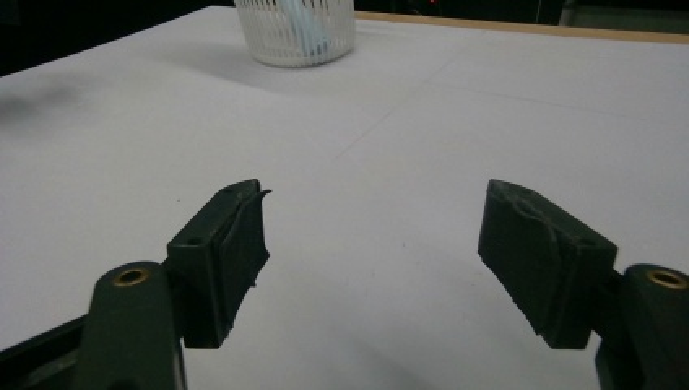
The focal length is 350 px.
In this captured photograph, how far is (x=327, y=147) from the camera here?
24.9cm

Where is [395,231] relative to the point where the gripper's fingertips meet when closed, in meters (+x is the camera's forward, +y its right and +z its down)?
(0.071, 0.018, 0.012)

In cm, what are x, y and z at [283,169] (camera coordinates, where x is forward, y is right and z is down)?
(23.4, -4.0, -1.7)

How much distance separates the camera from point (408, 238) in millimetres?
179

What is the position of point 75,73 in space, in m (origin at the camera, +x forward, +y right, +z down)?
(0.425, -0.325, -0.147)

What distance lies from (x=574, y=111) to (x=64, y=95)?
1.601 feet

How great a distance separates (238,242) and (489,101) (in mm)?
249

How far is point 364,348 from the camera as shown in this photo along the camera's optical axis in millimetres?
139

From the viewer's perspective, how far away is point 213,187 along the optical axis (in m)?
0.227

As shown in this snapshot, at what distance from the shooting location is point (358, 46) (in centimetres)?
39.8

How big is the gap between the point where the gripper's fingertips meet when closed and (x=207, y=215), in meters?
0.052

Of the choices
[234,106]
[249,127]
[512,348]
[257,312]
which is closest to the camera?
[512,348]

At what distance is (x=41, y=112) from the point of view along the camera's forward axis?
13.78 inches

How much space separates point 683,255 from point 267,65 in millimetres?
363

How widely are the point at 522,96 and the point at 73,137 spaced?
14.66 inches

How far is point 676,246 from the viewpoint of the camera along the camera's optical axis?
15.8 cm

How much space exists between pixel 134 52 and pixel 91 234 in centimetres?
36.4

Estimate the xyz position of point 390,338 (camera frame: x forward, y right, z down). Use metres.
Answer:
(0.141, 0.019, 0.058)

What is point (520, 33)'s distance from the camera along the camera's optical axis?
0.374 meters

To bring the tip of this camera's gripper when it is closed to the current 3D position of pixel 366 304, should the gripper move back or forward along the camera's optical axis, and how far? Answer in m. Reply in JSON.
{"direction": "forward", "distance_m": 0.041}

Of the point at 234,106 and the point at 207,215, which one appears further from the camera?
the point at 234,106

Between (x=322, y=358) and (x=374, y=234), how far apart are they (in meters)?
0.067

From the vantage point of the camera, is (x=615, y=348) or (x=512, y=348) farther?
(x=512, y=348)

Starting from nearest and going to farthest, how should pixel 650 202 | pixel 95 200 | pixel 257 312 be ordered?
1. pixel 257 312
2. pixel 650 202
3. pixel 95 200

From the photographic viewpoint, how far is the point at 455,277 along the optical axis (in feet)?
0.522

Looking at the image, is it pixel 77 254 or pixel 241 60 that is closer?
pixel 77 254

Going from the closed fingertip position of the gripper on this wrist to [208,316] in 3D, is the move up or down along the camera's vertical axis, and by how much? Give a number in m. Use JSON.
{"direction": "down", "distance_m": 0.018}
